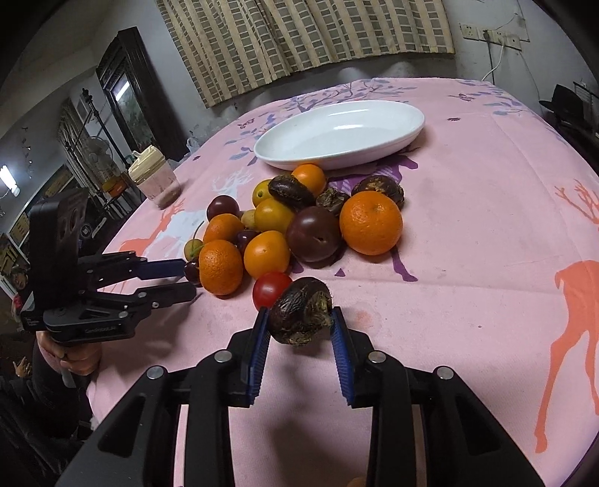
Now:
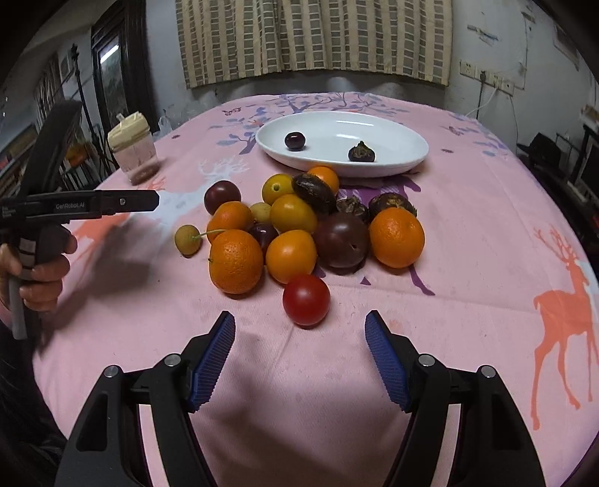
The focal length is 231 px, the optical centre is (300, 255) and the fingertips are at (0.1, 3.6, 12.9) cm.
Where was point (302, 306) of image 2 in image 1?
[264, 301]
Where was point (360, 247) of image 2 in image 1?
[327, 238]
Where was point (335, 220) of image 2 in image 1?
[302, 215]
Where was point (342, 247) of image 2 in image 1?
[306, 241]
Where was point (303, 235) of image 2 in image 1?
[272, 235]
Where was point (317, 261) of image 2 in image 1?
[293, 257]
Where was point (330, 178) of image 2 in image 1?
[313, 174]
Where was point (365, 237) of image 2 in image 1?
[335, 228]
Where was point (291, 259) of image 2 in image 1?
[261, 259]
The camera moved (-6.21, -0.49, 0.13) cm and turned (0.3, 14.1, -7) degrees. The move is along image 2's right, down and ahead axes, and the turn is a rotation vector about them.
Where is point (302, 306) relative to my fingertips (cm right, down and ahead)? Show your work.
Match in image 1: (264, 301)
Lens distortion: small
Without the rotation = (264, 301) rotated by (-0.3, -14.1, 7) degrees = (196, 297)
Disparity in x = 196 - 302 = -106 px
Pixels from centre = 196 - 300 = -104 px
Depth = (focal length · move right - pixels from centre · move ahead) / disparity = (231 · (-6.21) - (-104) · 0.13) / (-106) = (-1434.51 - (-13.52)) / (-106) = -1420.99 / (-106) = 13.4 cm
Right of the camera = (x - centre x) · depth / focal length = (302 - 300) · 13.4 / 231 = 0.1 cm
Down from the camera = (y - centre y) · depth / focal length = (306 - 255) · 13.4 / 231 = 3.0 cm
From the fingertips = (right, down, depth) - fingertips = (0.1, 3.0, 13.4) - (0.1, 3.6, 12.9) = (0.0, -0.6, 0.5) cm
Between the fingers? maybe
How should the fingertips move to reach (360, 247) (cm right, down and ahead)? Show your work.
Match in image 1: (327, 238)
Lens distortion: small
Without the rotation = (327, 238) rotated by (-0.3, -14.1, 7) degrees = (272, 239)
Disparity in x = 272 - 360 = -88 px
Pixels from centre = 272 - 300 = -28 px
Depth = (focal length · move right - pixels from centre · move ahead) / disparity = (231 · (-6.21) - (-28) · 0.13) / (-88) = (-1434.51 - (-3.64)) / (-88) = -1430.87 / (-88) = 16.3 cm
Right of the camera = (x - centre x) · depth / focal length = (360 - 300) · 16.3 / 231 = 4.2 cm
Down from the camera = (y - centre y) · depth / focal length = (247 - 255) · 16.3 / 231 = -0.6 cm
From the fingertips = (right, down, depth) - fingertips = (4.2, -0.6, 16.3) - (0.1, 3.6, 12.9) = (4.1, -4.2, 3.4) cm
Between the fingers? no
